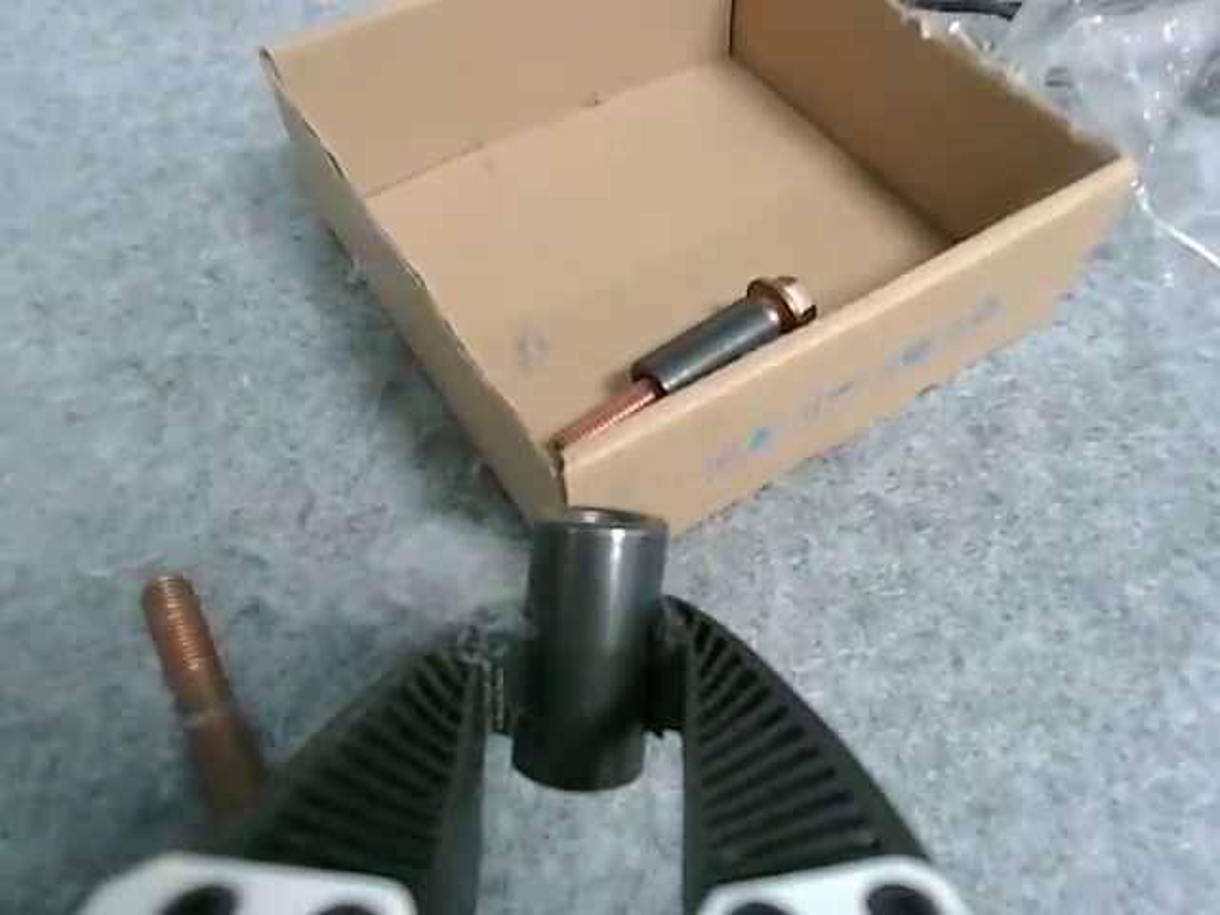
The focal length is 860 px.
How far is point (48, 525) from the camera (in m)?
0.200
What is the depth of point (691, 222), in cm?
25.4
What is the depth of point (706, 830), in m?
0.085
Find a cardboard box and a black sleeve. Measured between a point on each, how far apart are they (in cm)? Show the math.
Cardboard box: pixel (439, 134), depth ≈ 25.7 cm
Black sleeve: pixel (586, 622), depth ≈ 11.9 cm
Offset in the image plane ≈ 13.0 cm
Depth offset = 25.7 − 11.9 = 13.8 cm
Straight-line distance = √(offset in the image plane² + depth offset²) = √(13.0² + 13.8²) = 19.0 cm
